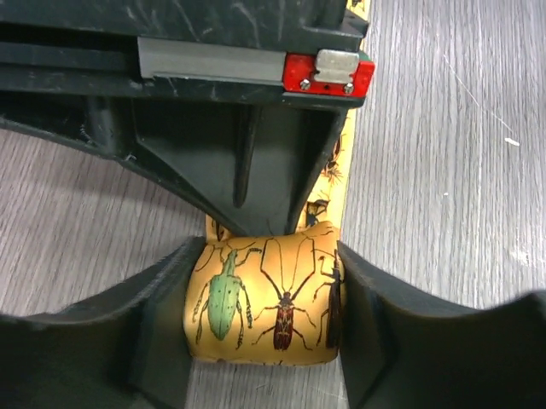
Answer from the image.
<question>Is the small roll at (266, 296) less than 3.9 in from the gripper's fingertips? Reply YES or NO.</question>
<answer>YES.</answer>
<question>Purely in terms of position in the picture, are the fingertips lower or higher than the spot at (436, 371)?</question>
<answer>Higher.</answer>
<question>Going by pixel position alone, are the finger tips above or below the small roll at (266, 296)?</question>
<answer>Above.</answer>
